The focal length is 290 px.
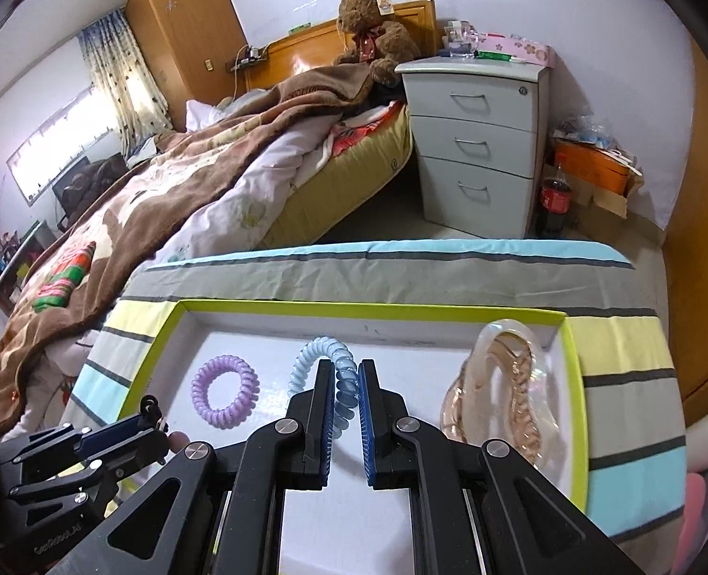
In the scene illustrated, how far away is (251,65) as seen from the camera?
1.46 metres

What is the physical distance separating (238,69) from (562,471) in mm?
2291

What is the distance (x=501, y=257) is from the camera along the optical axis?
0.21 m

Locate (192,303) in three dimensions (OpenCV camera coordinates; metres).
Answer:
(-0.129, 0.012, 0.209)

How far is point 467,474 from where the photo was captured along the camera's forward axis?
0.06m

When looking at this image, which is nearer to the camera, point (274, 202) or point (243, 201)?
point (243, 201)

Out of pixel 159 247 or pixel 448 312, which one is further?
pixel 159 247

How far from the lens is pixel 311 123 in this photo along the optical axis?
691 mm

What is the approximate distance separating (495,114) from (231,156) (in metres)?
0.74

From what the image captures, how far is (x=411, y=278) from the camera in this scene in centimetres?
21.4

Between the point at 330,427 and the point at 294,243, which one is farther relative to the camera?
the point at 294,243

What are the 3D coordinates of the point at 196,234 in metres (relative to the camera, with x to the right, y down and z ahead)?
(-0.289, -0.100, 0.474)

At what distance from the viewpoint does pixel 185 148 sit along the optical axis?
111.2cm

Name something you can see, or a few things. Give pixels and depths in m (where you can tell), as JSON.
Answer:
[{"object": "light blue spiral hair tie", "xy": [319, 351]}, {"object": "purple spiral hair tie", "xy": [225, 390]}, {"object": "grey three-drawer nightstand", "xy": [478, 144], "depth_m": 0.695}]

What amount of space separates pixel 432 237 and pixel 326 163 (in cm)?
47.6

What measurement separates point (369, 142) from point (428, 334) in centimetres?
73.3

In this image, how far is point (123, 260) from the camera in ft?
1.54

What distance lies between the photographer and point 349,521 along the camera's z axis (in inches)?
4.43
